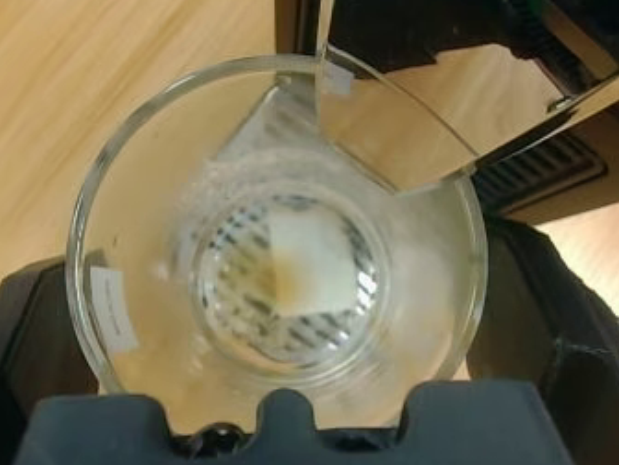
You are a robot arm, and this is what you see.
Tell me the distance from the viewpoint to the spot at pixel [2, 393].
Approximately 7.7 centimetres.
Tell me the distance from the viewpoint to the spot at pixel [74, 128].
Approximately 21.1 centimetres.
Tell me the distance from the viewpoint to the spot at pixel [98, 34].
Approximately 21.6 centimetres.
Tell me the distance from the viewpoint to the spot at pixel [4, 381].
Approximately 7.7 centimetres.
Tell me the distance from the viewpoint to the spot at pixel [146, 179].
Approximately 10.1 centimetres.
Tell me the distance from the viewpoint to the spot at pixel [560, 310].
Approximately 8.8 centimetres.
